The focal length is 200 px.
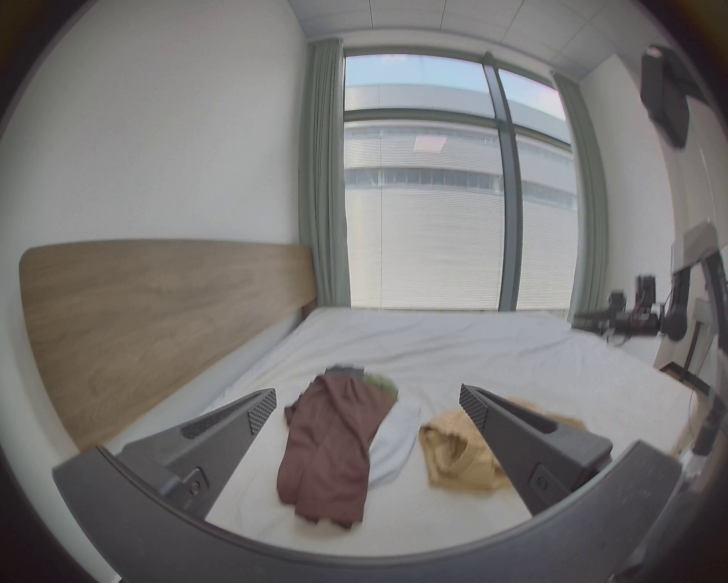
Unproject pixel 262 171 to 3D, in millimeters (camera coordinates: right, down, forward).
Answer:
(-533, -628, 864)

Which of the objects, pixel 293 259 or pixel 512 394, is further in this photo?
pixel 293 259

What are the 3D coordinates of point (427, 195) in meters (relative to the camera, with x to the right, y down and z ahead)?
(0.502, -0.752, 1.415)

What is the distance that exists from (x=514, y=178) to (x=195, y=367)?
2.207m

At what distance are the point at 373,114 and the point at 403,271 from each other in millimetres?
1332

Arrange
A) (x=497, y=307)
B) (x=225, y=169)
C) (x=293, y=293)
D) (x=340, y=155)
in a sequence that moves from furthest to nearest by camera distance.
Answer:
(x=497, y=307), (x=340, y=155), (x=293, y=293), (x=225, y=169)

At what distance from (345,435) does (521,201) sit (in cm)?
190.6

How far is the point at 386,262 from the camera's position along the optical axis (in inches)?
60.53

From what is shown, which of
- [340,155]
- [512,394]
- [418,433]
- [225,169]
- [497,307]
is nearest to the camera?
[418,433]

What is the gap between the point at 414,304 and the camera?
62.16 inches

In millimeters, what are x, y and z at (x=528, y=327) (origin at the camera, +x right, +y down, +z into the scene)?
(1063, 235, 1032)

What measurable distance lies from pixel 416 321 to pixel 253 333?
93.6 cm

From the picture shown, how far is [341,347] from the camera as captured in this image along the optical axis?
2.880ft

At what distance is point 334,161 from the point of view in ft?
4.096

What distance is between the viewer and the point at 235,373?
0.657 metres

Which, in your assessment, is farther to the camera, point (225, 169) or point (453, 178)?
point (453, 178)

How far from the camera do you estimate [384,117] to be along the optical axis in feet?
4.236

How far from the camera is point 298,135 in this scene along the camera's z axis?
122.5cm

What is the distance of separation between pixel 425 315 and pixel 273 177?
1314mm

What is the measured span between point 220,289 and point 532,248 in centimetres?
207.4

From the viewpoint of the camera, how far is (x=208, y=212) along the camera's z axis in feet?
1.847

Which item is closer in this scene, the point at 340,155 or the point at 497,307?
the point at 340,155

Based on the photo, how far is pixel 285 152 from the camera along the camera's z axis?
1079 mm
